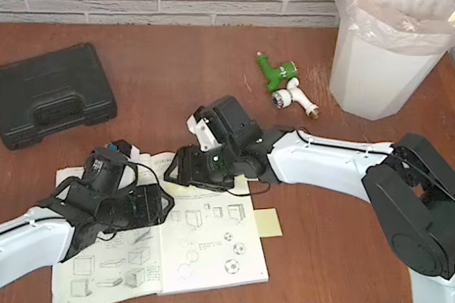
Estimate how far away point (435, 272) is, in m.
0.522
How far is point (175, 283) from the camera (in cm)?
83.8
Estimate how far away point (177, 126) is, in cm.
105.6
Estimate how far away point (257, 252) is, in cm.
86.6
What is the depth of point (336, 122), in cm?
106.8
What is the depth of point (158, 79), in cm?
113.2
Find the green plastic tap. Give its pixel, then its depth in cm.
(276, 78), 111.3 cm
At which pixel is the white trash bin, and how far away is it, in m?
(388, 37), 0.845 m
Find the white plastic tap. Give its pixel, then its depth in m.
(282, 98), 1.052 m
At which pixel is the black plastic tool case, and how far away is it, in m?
(34, 97), 1.023 m
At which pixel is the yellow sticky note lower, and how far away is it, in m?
(267, 221), 0.909 m
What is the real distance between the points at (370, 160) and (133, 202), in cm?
39.2
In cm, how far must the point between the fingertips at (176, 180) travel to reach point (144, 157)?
8.4
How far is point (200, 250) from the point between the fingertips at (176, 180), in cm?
13.3
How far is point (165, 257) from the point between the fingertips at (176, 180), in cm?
14.0
